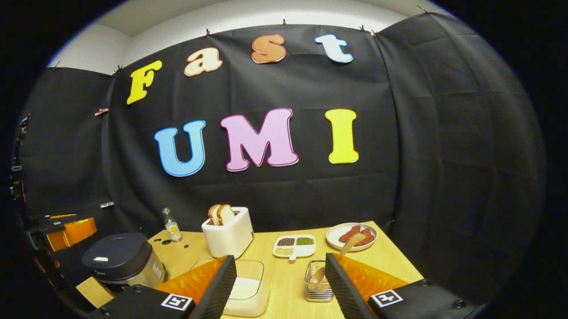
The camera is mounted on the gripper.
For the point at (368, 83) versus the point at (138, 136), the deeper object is the point at (368, 83).
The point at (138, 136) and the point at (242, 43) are 862mm apart.
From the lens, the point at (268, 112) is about 867mm away.
